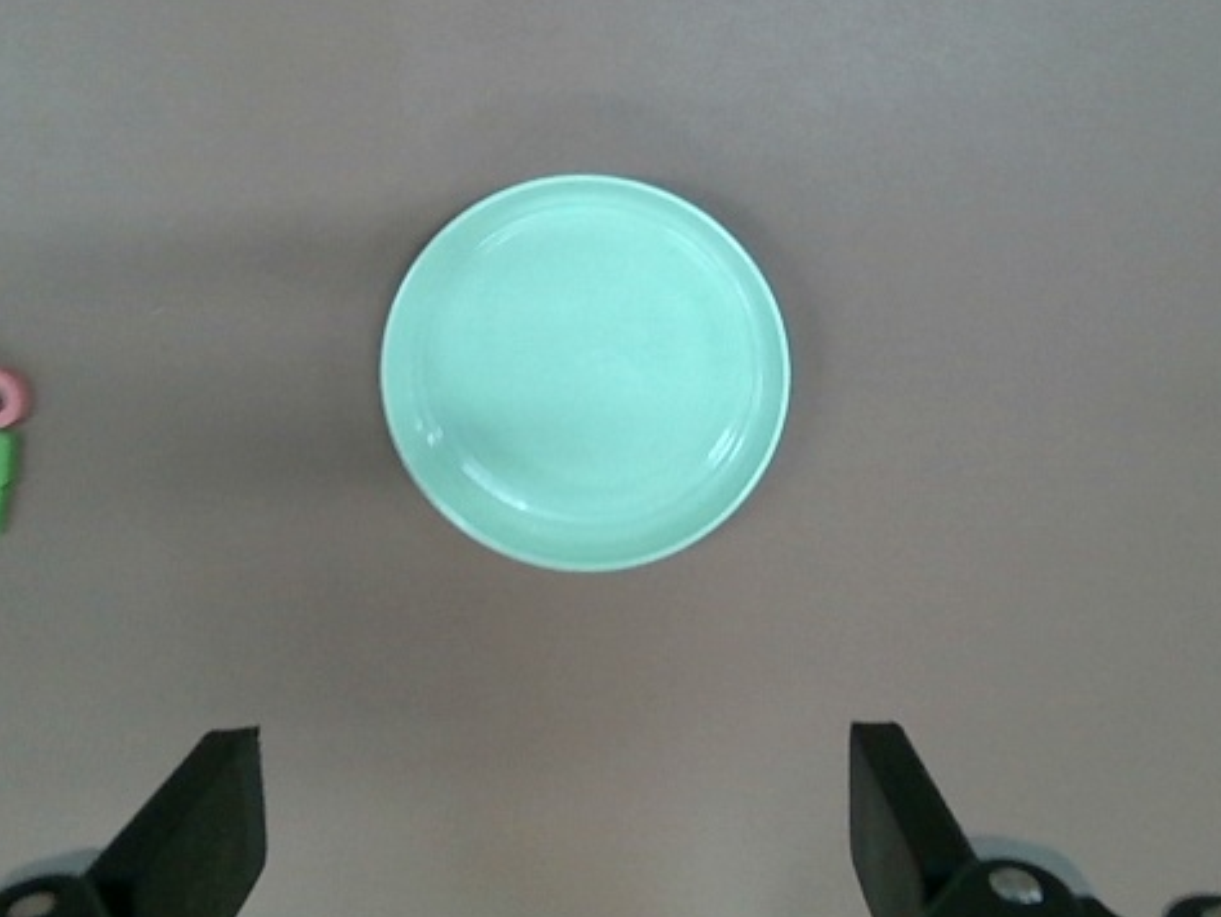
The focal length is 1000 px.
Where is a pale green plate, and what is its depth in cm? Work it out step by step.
Pixel: (583, 351)
Endpoints: (382, 373), (789, 373)
Size in the image = 789 - 382 = 407 px
Physical size ~ 19.8 cm
Distance = focal length * physical size / size in the image = 1000 * 19.8 / 407 = 48.6 cm
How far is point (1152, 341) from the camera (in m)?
0.497
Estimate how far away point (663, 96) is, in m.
0.475
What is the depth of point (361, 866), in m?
0.586
